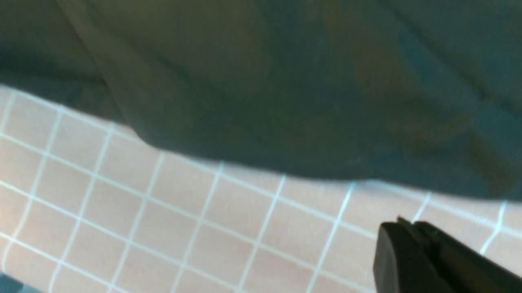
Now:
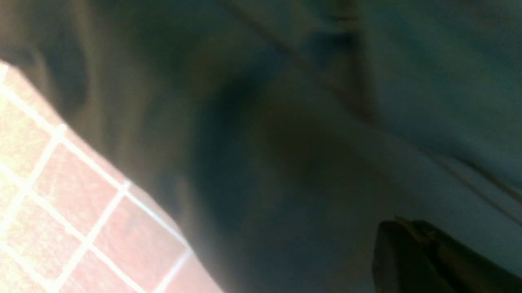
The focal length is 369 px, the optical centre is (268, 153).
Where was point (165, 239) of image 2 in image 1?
out of view
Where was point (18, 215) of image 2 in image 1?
out of view
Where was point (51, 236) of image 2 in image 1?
out of view
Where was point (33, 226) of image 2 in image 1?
out of view
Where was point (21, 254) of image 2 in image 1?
out of view
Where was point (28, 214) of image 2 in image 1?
out of view
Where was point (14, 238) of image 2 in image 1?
out of view
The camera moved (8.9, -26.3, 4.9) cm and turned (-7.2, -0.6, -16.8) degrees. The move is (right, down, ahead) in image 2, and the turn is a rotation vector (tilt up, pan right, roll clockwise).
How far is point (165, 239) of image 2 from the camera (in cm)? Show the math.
Match in image 1: out of view, so can't triangulate
Depth by eye ≈ 19.2 cm
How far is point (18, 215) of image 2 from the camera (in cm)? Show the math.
Match in image 1: out of view, so can't triangulate
Depth by eye ≈ 21.0 cm
